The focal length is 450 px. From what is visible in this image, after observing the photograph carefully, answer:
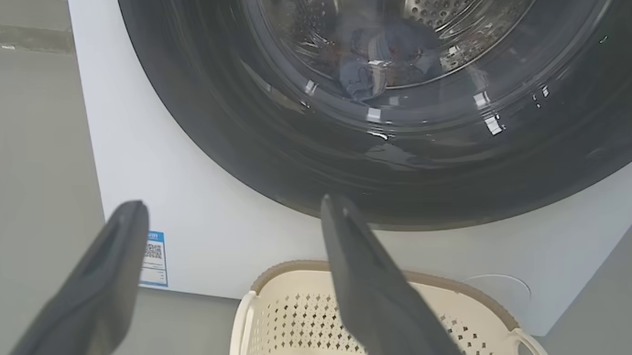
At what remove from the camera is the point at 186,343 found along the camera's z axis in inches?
22.68

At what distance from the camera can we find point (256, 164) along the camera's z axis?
1.402 feet

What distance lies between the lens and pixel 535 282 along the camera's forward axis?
0.58 metres

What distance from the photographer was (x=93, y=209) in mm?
710

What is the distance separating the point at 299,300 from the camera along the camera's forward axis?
55.3 cm

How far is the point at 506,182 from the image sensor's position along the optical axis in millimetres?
427

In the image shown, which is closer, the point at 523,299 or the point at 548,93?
the point at 548,93

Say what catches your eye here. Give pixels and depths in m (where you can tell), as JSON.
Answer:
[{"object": "clothes", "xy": [385, 66]}, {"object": "shut-looking washing machine door", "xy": [173, 38], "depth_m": 0.355}]

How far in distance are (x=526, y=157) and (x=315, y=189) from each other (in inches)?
7.27

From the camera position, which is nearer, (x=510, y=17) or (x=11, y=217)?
(x=510, y=17)

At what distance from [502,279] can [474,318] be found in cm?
6.9

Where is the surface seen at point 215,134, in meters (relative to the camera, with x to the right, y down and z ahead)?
(-0.094, -0.039, 0.409)

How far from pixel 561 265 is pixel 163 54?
498 millimetres

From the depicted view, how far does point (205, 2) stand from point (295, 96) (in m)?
0.12

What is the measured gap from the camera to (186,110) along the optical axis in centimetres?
39.3

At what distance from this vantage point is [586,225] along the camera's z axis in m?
0.53

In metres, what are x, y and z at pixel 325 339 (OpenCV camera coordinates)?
(0.008, 0.202, 0.592)
